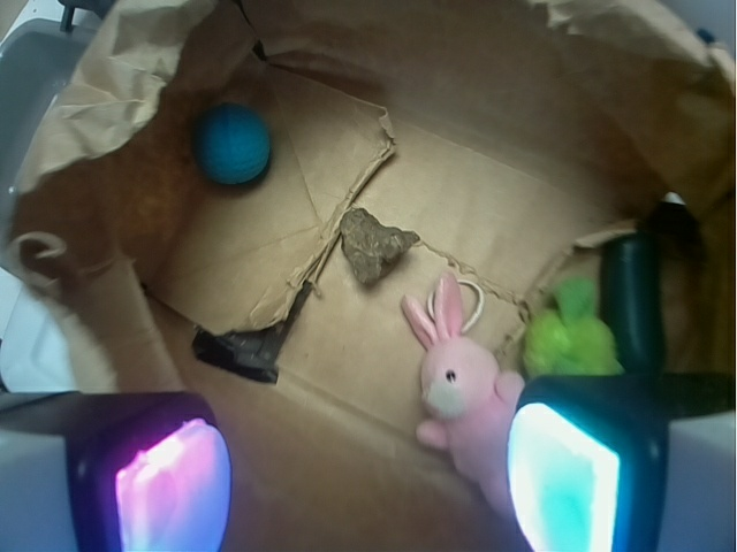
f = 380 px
width of the blue ball at [232, 146] in cm?
Answer:
3.7 cm
